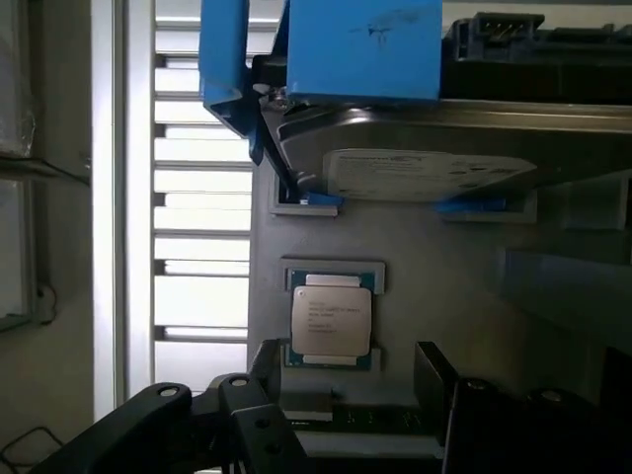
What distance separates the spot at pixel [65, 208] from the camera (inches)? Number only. 41.6
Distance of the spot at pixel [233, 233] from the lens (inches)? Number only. 9.0
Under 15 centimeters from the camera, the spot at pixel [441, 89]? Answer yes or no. yes
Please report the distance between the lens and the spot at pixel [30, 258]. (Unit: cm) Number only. 98.6
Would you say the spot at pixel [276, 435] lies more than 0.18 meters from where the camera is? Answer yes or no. no
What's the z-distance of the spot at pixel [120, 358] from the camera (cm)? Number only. 23.4
